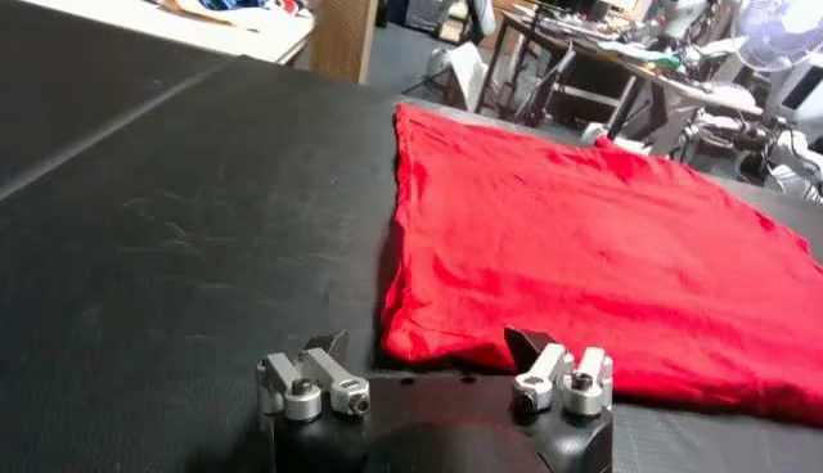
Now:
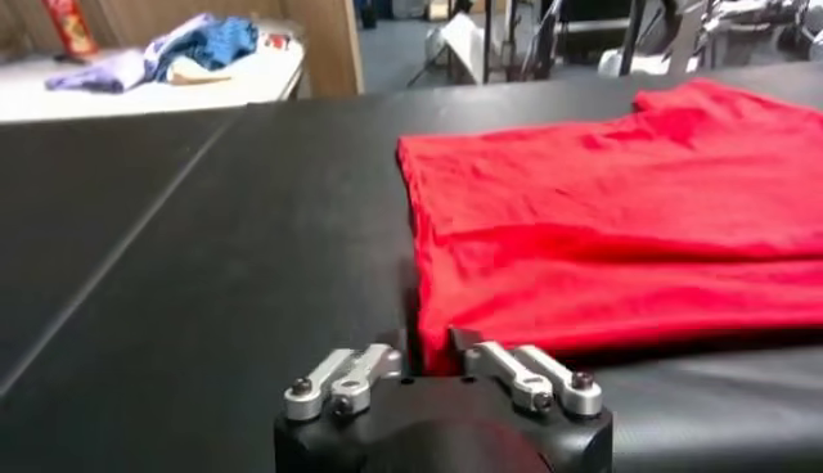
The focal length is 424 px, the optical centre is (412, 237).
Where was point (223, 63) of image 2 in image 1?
[225, 5]
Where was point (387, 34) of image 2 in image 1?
[396, 37]
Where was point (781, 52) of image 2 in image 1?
[741, 174]
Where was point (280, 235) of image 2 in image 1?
[241, 210]
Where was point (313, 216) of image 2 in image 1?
[284, 199]
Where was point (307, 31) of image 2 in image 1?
[322, 5]
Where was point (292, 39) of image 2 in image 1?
[305, 7]
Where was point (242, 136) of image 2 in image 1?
[226, 88]
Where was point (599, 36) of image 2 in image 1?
[590, 107]
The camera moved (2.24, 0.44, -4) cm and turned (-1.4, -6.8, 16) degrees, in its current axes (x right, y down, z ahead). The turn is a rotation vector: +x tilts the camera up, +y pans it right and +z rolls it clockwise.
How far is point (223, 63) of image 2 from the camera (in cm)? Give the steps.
Same point in image 1: (225, 5)
Lens distortion: small
With the camera's turn undone = (225, 5) rotated by (1.4, 6.8, -16) degrees = (225, 56)
Parallax in y = 56 - 63 = -7 px, too small to triangulate
Depth ≈ 78.9 cm
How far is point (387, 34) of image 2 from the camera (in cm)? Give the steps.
Same point in image 1: (396, 37)
Lens distortion: small
With the camera's turn undone = (396, 37) rotated by (1.4, 6.8, -16) degrees = (389, 31)
Parallax in y = 31 - 34 = -3 px, too small to triangulate
Depth ≈ 497.4 cm
